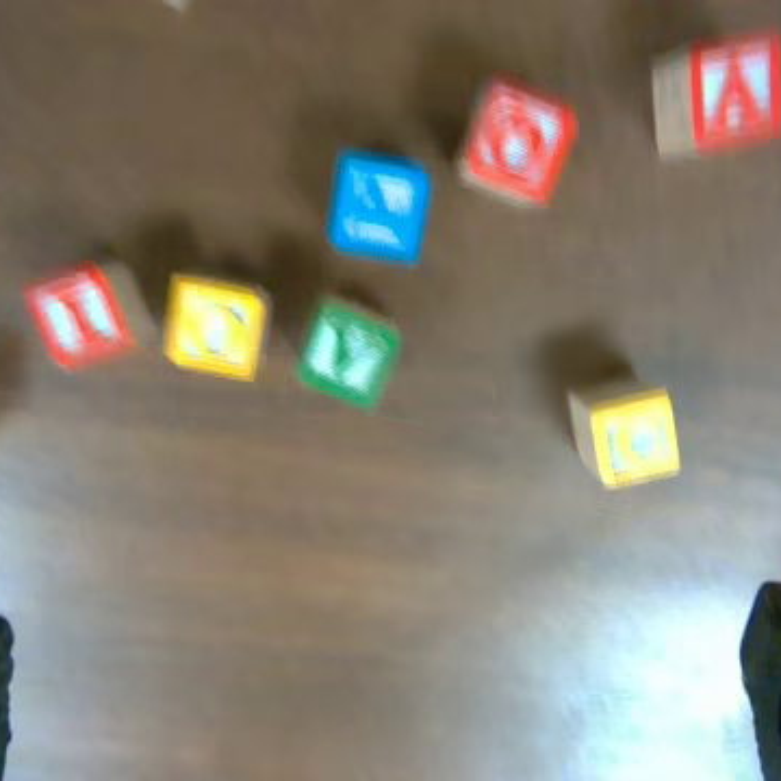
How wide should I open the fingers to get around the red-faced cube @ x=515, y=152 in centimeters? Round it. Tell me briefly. 3 cm, roughly.
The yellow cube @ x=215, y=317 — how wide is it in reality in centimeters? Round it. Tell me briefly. Best guess: 4 cm.
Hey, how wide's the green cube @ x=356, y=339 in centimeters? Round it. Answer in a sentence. I'd estimate 3 cm.
